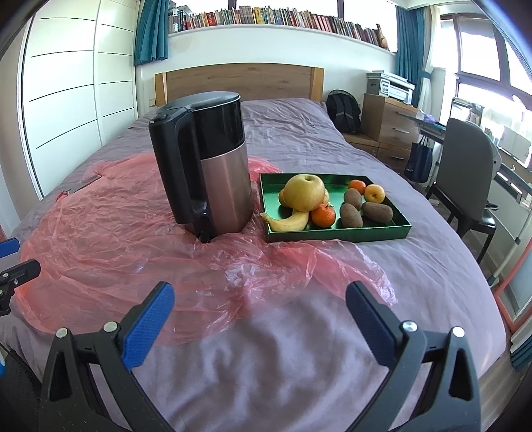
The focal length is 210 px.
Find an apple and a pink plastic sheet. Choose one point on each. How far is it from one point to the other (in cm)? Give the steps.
Apple: pixel (303, 194), depth ≈ 33.8 cm
Pink plastic sheet: pixel (104, 245), depth ≈ 31.3 cm
Gap across the image ≈ 38.8 cm
Depth gap = 33.8 - 31.3 = 2.5 cm
Straight-line distance = √(gap across the image² + depth gap²) = √(38.8² + 2.5²) = 38.9 cm
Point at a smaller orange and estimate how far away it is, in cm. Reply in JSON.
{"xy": [324, 216], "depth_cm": 35.6}
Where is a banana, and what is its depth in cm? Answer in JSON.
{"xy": [298, 221], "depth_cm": 34.0}
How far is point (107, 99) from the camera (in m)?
1.090
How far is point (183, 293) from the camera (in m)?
0.244
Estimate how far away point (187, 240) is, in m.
0.335
